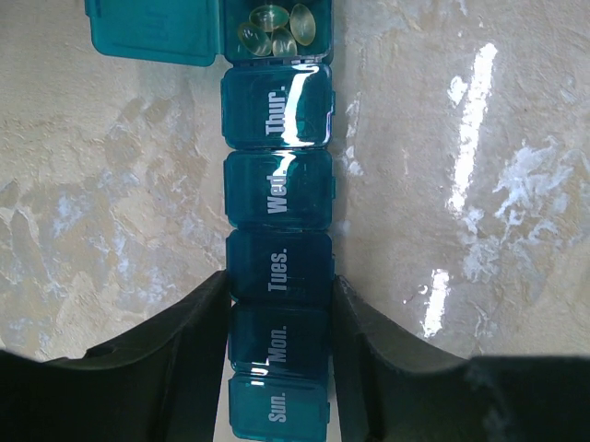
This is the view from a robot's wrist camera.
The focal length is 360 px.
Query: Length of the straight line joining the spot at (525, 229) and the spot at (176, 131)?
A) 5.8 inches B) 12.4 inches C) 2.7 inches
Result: A)
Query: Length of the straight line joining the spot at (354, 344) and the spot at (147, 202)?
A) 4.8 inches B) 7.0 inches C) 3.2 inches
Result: A)
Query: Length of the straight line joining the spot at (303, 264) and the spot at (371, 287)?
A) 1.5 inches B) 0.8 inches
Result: A)
